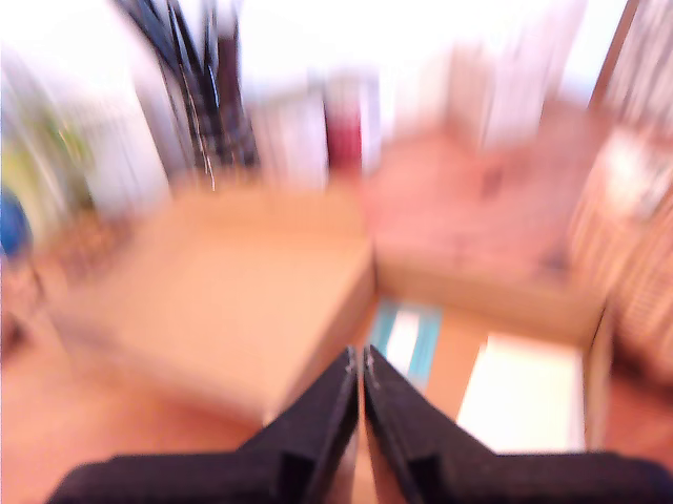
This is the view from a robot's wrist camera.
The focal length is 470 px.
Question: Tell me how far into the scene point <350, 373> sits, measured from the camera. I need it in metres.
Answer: around 0.113 metres

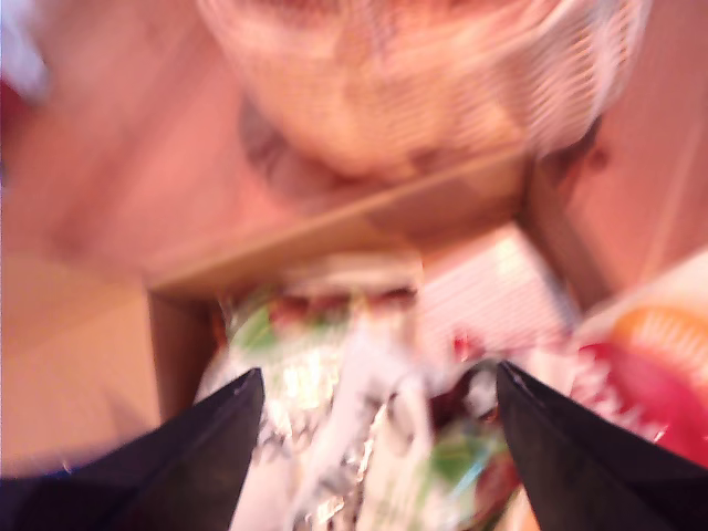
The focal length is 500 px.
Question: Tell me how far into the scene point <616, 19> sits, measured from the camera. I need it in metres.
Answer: around 0.196 metres

